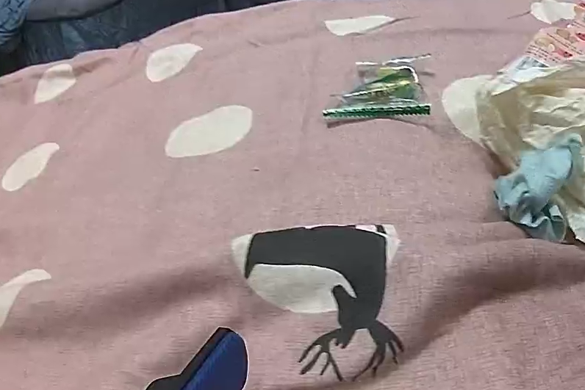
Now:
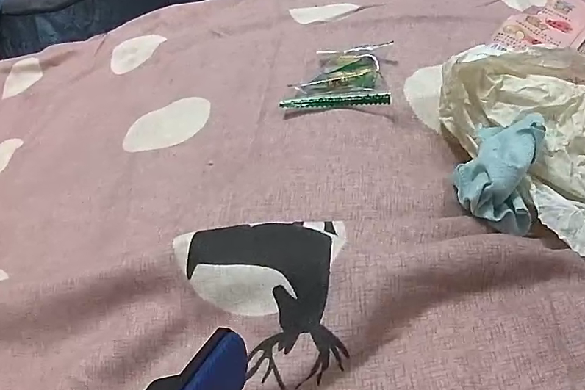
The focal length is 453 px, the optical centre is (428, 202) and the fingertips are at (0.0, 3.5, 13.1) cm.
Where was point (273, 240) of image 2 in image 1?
[330, 242]
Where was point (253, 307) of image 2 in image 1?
[312, 305]
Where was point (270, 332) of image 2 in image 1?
[328, 328]
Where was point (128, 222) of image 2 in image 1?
[177, 224]
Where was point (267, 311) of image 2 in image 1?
[325, 308]
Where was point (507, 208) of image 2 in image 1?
[544, 216]
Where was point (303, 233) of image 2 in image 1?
[360, 236]
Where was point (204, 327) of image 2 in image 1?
[259, 325]
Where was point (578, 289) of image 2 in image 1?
out of view
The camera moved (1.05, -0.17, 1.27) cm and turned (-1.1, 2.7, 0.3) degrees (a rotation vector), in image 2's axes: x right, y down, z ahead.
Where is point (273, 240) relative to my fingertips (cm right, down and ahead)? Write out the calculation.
Match in image 1: (330, 242)
Lens distortion: too large to triangulate
Depth ≈ 16.1 cm
Right of the camera ≈ -5.8 cm
Down from the camera ≈ 1.4 cm
Offset = (right, down, depth) − fingertips = (-5.8, 1.4, 16.1) − (0.0, 3.5, 13.1) = (-5.8, -2.1, 3.0) cm
Would the fingertips close on that exact spot? no
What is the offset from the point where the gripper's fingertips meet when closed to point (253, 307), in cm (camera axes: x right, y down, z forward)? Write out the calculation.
Match in image 1: (312, 305)
Lens distortion: too large to triangulate
Depth ≈ 14.9 cm
Right of the camera ≈ -6.2 cm
Down from the camera ≈ 3.7 cm
Offset = (right, down, depth) − fingertips = (-6.2, 3.7, 14.9) − (0.0, 3.5, 13.1) = (-6.2, 0.2, 1.8) cm
Would the fingertips close on that exact spot? no
